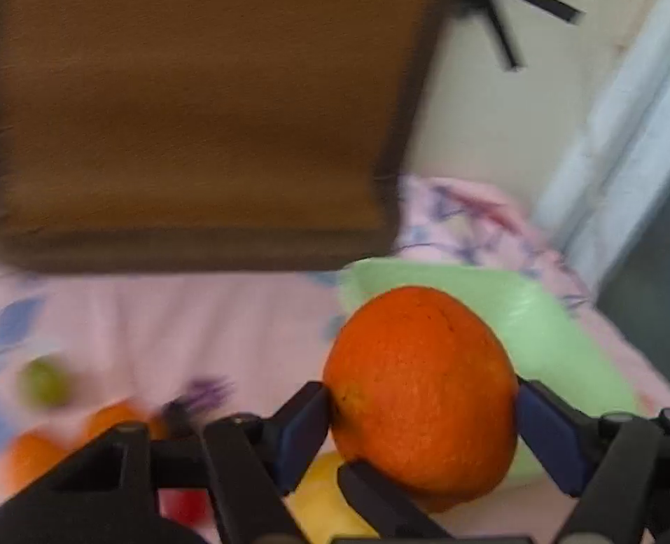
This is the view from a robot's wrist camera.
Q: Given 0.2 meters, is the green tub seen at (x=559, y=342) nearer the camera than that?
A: no
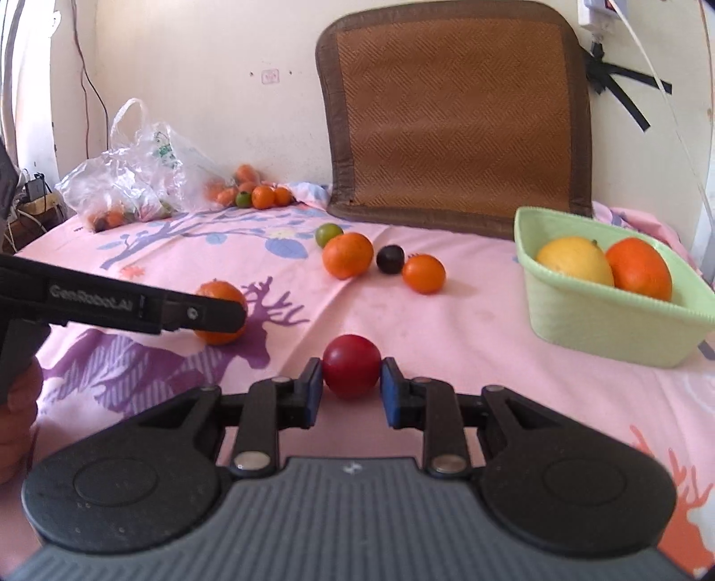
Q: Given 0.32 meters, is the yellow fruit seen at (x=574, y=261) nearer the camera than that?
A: yes
